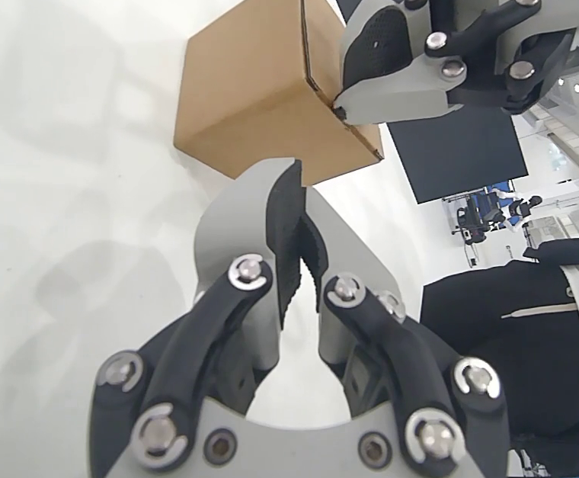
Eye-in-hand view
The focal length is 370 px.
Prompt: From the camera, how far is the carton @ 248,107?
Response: 156 mm.

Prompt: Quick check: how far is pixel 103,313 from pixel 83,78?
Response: 99 mm.

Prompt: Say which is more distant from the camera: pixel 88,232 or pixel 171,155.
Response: Pixel 171,155.

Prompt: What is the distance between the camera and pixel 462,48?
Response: 132 mm.

